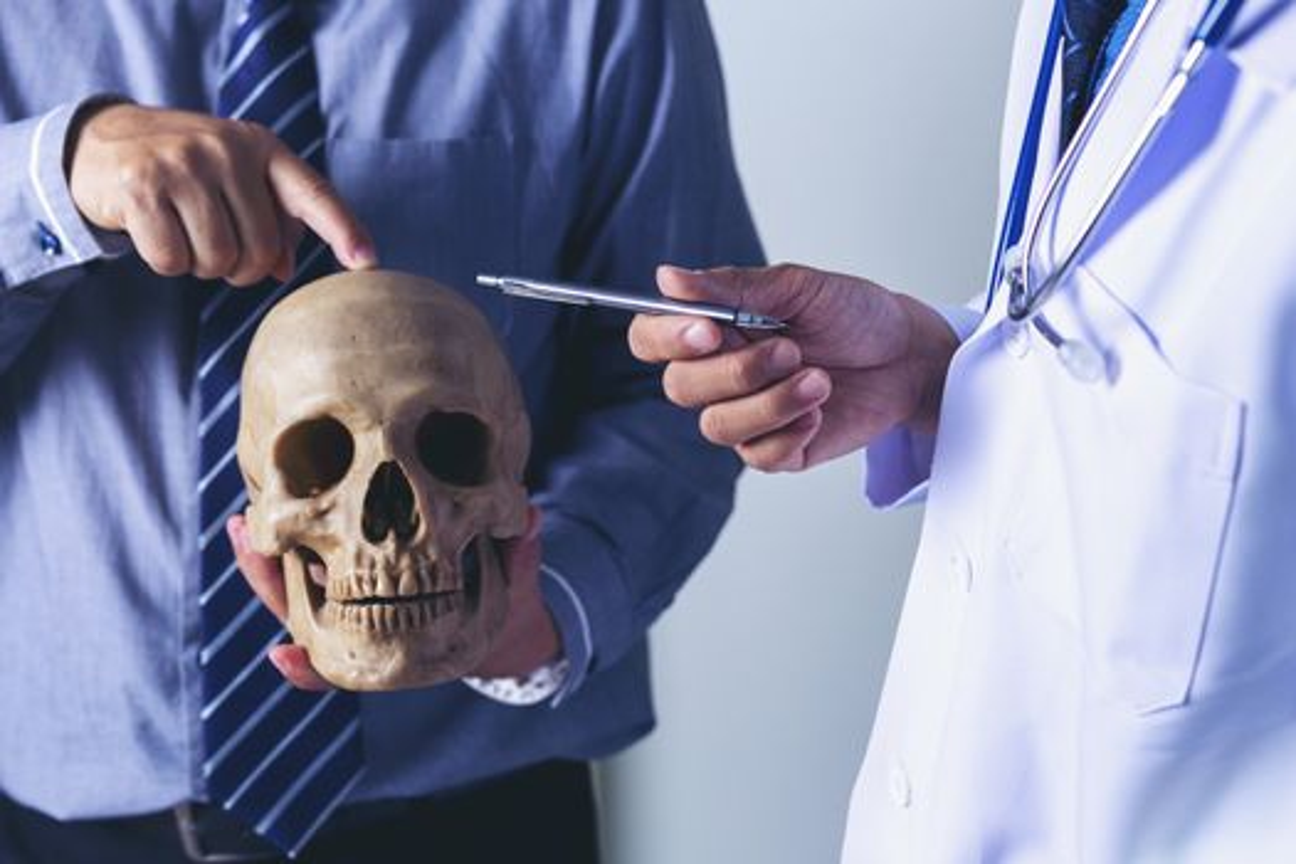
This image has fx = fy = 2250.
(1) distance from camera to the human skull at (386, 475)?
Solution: The distance from the camera to the human skull at (386, 475) is 106 centimeters.
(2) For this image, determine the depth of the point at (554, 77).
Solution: The camera sees the point at (554, 77) at a depth of 128 centimeters.
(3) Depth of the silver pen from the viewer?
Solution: The distance from the camera to the silver pen comes out to 103 centimeters.
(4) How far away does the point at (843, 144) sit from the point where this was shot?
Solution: Seen from the camera, the point at (843, 144) lies at a depth of 150 centimeters.
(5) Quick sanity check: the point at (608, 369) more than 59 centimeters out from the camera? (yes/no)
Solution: yes
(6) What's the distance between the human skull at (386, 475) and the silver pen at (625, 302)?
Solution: Measured in 3D, the distance from the human skull at (386, 475) to the silver pen at (625, 302) is 14 centimeters.
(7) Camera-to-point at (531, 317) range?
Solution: The distance between the lens and the point at (531, 317) is 129 centimeters.
